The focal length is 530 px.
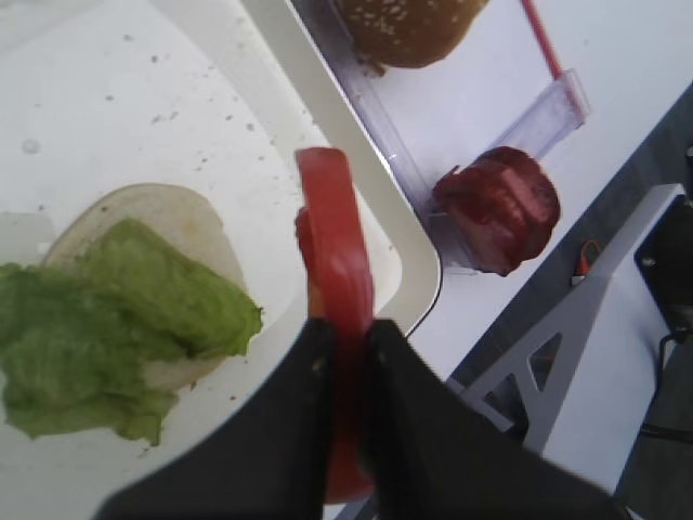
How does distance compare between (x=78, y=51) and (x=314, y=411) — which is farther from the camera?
(x=78, y=51)

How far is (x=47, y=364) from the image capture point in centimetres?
20.0

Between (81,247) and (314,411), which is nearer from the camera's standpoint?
(314,411)

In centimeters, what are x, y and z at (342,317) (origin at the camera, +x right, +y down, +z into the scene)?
(-0.1, 1.7, 11.2)

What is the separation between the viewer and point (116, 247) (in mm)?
209

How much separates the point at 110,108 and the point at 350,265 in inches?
6.58

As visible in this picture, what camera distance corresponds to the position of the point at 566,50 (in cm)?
38.7

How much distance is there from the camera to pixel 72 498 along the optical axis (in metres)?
0.224

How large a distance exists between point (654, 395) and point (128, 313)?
16.88 inches

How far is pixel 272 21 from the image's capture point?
0.843 ft

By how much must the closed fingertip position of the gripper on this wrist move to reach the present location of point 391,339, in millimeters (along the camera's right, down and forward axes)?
(8, -7, -17)

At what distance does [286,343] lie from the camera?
0.904 ft

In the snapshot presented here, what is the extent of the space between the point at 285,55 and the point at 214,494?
0.788 ft

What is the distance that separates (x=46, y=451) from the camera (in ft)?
0.717

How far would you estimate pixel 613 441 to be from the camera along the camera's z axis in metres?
0.460

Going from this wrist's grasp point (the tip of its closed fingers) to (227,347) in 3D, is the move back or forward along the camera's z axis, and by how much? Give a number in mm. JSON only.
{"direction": "forward", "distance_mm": 102}

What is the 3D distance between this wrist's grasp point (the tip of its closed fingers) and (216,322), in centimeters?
11.1

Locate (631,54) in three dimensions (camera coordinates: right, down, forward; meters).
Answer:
(0.228, -0.145, 0.430)

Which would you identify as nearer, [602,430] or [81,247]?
[81,247]

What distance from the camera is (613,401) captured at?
0.441 m

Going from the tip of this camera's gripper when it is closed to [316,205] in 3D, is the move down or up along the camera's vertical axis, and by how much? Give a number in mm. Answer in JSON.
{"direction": "up", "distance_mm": 35}

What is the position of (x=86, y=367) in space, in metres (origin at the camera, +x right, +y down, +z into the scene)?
(-0.100, 0.051, 0.205)

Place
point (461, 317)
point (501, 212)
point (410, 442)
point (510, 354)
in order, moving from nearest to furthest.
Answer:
1. point (410, 442)
2. point (501, 212)
3. point (461, 317)
4. point (510, 354)

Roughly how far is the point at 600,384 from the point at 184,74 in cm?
38.7

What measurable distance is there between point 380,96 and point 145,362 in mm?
185

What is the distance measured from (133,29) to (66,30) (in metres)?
0.027

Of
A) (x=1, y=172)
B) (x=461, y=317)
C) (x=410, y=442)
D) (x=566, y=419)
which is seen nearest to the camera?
(x=410, y=442)
